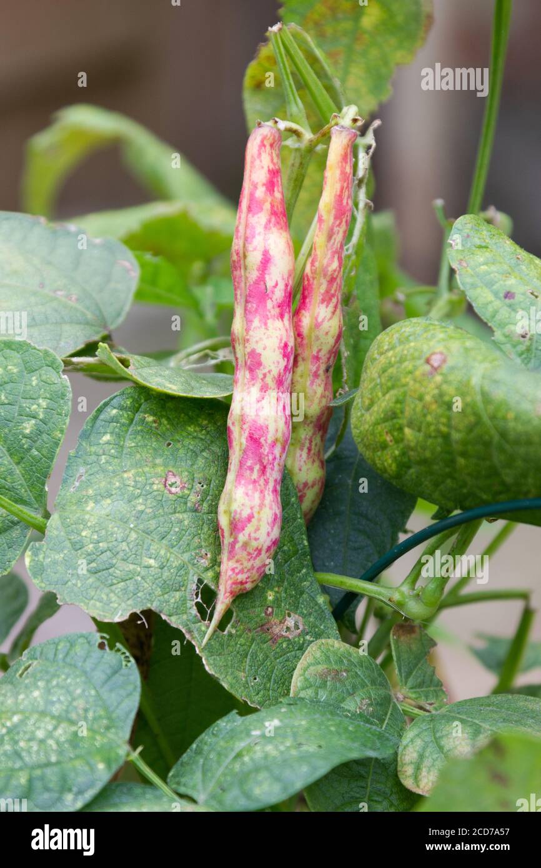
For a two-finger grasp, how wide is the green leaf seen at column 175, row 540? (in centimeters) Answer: 8.0 centimeters
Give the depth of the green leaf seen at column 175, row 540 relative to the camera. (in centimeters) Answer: 30.3 centimeters
